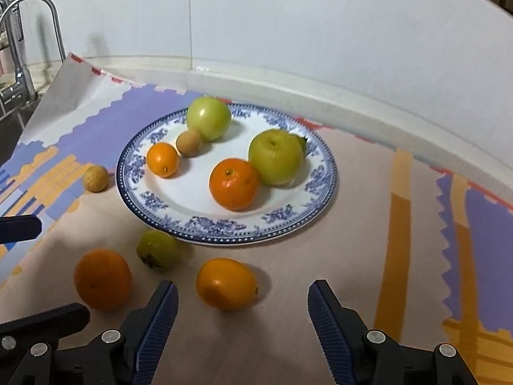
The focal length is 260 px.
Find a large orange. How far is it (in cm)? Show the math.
Pixel: (233, 182)
Opposite edges: (223, 206), (244, 160)
Size in the image = √((244 − 223)² + (206 − 160)²) = 51 px
Physical size ≈ 4.0 cm
Depth = focal length × physical size ÷ size in the image = 260 × 4.0 ÷ 51 = 20.4 cm
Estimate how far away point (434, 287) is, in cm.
17.5
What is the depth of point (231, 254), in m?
0.194
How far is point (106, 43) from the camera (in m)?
0.380
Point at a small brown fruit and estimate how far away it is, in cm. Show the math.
Pixel: (188, 143)
Opposite edges: (183, 155), (193, 130)
Size in the image = √((193 − 183)² + (155 − 130)²) = 27 px
Physical size ≈ 2.7 cm
Depth = focal length × physical size ÷ size in the image = 260 × 2.7 ÷ 27 = 26.0 cm
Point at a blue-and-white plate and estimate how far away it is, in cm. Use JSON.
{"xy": [178, 205], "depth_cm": 22.0}
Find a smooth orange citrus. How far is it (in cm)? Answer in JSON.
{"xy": [102, 277], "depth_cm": 14.0}
